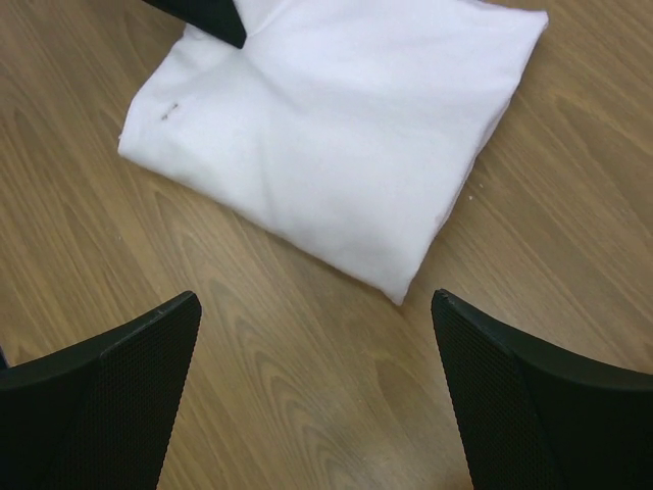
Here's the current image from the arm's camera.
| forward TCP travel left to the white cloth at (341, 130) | 6.1 inches |
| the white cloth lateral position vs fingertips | right: 0.6 inches |
